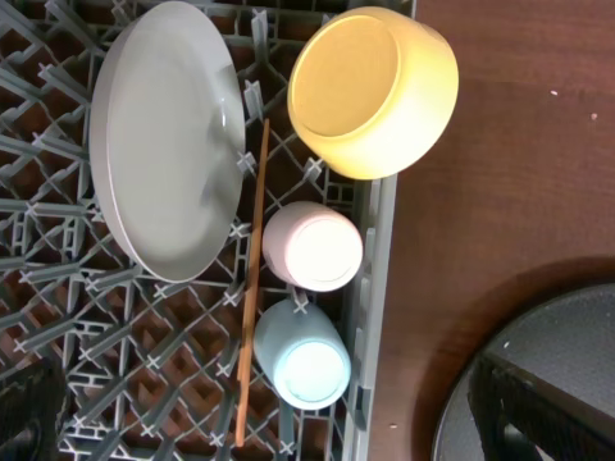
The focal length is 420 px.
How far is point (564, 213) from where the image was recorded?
416mm

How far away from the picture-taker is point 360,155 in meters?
0.280

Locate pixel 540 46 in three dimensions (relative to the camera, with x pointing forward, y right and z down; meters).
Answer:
(0.412, 0.220, -0.175)

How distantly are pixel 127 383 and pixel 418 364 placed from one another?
28.0cm

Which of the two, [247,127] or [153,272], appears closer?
[153,272]

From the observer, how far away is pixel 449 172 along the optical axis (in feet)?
1.342

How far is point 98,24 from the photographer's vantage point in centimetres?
37.8

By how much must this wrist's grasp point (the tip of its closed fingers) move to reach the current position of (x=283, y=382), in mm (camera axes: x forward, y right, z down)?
(199, -8, 74)

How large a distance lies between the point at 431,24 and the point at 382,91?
199mm

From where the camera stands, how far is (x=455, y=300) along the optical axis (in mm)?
411

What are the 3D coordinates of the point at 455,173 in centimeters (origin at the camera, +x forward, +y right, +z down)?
(40.9, 14.0, -5.4)

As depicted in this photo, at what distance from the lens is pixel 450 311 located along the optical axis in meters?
0.411

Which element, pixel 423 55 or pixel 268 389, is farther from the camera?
pixel 268 389

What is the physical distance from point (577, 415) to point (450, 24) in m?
0.417

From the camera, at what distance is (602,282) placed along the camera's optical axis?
41.8 cm

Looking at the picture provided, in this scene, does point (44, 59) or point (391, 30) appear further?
point (44, 59)

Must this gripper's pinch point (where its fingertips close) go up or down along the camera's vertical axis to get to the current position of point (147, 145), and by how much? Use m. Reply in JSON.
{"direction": "up", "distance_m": 0.090}

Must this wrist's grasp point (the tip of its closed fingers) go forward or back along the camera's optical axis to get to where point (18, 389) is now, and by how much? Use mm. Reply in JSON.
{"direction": "back", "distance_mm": 21}

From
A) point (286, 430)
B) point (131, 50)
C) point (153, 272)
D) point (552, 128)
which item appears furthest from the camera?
point (552, 128)

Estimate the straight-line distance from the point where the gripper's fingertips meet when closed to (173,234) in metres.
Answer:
0.228

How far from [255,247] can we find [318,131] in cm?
13.2

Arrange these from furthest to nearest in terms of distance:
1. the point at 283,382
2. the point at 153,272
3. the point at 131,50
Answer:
1. the point at 283,382
2. the point at 153,272
3. the point at 131,50

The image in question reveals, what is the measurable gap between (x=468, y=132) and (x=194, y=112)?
25.7cm

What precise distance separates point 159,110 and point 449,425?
0.381 m

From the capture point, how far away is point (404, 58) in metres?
0.253

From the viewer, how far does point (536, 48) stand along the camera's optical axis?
412 millimetres

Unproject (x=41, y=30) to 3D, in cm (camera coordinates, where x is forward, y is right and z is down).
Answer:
(36.9, -25.1, -18.9)
